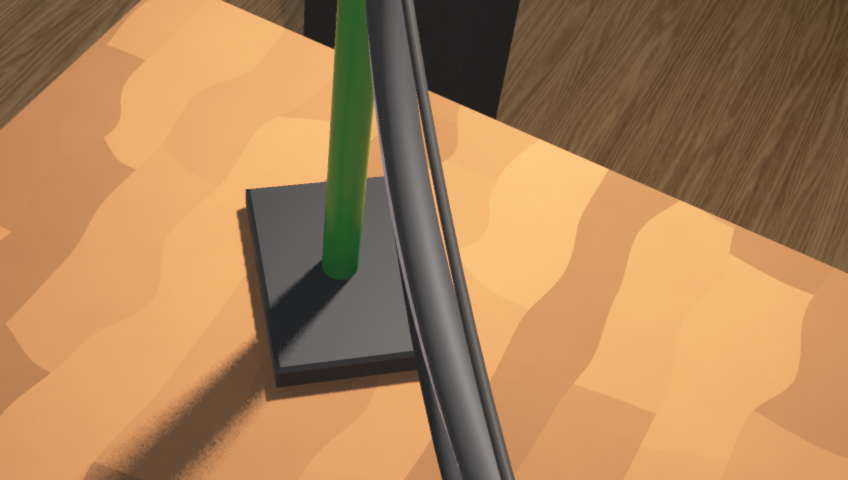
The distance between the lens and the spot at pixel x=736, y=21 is 217.5cm.
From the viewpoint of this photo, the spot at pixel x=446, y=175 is 63.6cm away.
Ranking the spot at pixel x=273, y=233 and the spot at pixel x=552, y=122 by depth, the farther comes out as the spot at pixel x=552, y=122.
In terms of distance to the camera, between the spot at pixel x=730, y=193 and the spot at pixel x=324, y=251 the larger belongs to the spot at pixel x=730, y=193.
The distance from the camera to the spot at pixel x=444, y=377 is 35.9cm.
